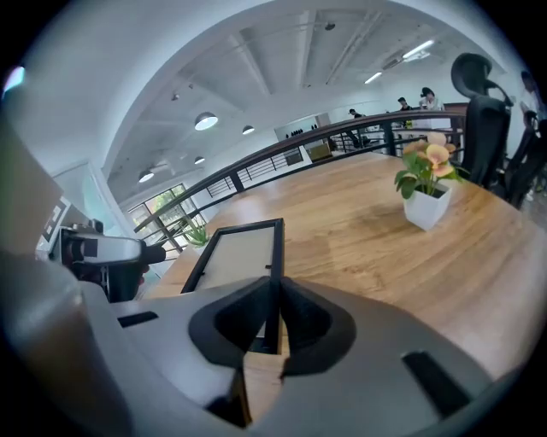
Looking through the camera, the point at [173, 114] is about 245.8 centimeters away.
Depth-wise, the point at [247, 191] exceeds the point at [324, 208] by 52.4 centimeters.
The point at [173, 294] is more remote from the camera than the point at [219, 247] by 8.0 centimeters.
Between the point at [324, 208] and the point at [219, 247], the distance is 26.9 centimeters.
